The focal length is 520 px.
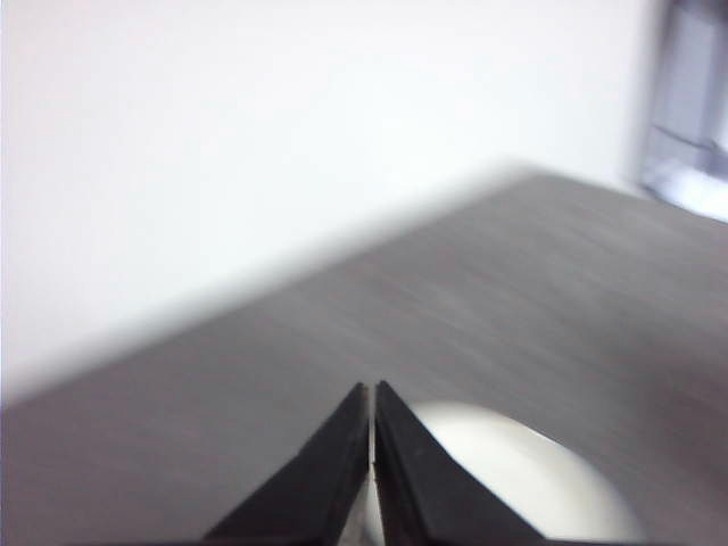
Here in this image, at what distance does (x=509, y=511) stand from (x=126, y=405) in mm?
628

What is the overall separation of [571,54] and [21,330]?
1040mm

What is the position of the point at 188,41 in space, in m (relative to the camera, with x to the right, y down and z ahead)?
(-0.216, -0.272, 0.609)

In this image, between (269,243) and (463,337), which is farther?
(269,243)

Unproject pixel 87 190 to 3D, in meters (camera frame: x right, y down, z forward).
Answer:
(-0.331, -0.096, 0.602)

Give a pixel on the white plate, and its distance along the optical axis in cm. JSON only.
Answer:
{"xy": [523, 479], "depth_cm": 48.1}

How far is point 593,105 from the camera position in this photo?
112.2 cm

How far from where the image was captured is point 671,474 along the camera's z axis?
1.610 ft

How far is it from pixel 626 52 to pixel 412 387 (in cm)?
92.0

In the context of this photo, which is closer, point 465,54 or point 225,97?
point 225,97

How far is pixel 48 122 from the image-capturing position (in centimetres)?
55.2

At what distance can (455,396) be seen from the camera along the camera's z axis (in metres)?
0.599

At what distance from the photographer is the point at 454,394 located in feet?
1.972

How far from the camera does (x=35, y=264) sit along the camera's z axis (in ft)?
1.960

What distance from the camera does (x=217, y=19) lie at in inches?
24.41

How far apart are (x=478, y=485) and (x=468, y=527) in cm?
1.1

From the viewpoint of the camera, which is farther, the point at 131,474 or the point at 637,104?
the point at 637,104

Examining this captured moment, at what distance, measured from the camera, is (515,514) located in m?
0.070
